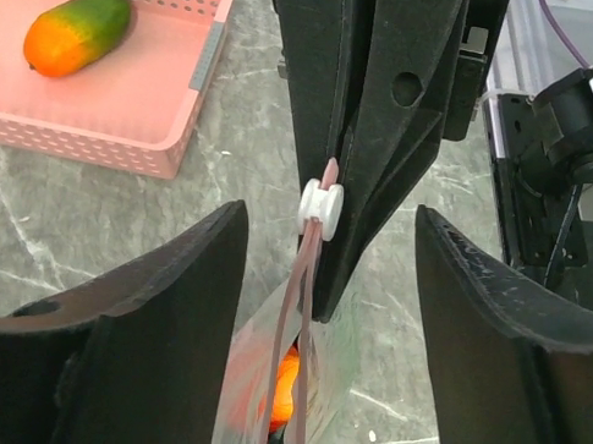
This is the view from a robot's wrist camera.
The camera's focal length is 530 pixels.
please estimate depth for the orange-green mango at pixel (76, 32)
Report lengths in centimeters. The range from the camera to the orange-green mango at pixel (76, 32) is 50.5 cm.
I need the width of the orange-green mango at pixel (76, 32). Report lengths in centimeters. The width of the orange-green mango at pixel (76, 32) is 6.2 cm.
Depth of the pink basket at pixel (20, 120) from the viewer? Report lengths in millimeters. From the viewpoint of this photo, the pink basket at pixel (20, 120) is 428 mm away.
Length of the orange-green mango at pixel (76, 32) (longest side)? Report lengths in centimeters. The estimate for the length of the orange-green mango at pixel (76, 32) is 11.4 cm.
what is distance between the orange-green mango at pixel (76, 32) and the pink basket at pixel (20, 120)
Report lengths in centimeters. A straight line from the orange-green mango at pixel (76, 32) to the pink basket at pixel (20, 120) would be 11.9 cm long.
